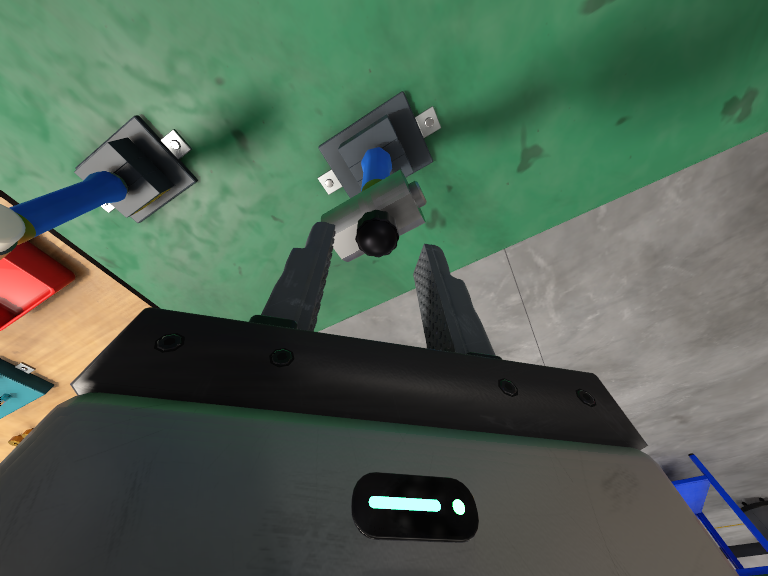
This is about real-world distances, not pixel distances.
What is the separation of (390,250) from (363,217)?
24 millimetres

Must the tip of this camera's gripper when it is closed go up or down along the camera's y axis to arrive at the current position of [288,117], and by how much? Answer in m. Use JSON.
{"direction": "up", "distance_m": 0.168}

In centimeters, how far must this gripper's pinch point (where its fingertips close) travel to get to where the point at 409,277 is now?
29.9

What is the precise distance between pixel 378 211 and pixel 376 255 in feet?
0.082

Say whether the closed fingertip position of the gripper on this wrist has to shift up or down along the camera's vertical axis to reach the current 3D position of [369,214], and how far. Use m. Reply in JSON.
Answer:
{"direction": "up", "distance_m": 0.022}

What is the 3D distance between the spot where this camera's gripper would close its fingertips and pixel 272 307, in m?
0.076

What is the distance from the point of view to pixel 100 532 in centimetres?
3.3

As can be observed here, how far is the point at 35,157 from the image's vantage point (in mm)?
336

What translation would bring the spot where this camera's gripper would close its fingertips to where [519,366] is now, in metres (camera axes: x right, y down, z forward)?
(0.038, 0.039, -0.079)

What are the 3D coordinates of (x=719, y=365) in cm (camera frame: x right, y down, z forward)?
(218.5, 50.5, 188.0)

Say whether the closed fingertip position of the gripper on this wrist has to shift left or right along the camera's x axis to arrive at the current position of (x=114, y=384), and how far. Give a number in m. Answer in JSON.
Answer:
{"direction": "left", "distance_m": 0.040}

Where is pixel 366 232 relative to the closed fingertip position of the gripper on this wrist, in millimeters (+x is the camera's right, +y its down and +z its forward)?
(-6, -10, 4)

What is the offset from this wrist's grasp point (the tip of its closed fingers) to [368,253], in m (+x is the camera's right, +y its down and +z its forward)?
(-0.005, 0.000, 0.011)

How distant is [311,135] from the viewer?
0.328 m

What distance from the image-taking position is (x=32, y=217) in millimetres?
230

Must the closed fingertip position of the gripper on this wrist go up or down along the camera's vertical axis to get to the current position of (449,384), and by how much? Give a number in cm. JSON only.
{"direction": "down", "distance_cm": 4.1}

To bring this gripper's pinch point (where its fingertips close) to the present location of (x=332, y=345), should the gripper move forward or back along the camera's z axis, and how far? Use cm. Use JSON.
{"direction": "back", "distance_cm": 8.8}

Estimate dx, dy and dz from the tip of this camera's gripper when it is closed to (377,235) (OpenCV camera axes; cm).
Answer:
(0.0, -0.8, 0.3)

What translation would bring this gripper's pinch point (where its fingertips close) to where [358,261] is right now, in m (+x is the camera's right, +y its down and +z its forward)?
(-0.034, -0.020, 0.277)

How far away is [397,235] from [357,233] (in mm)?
22
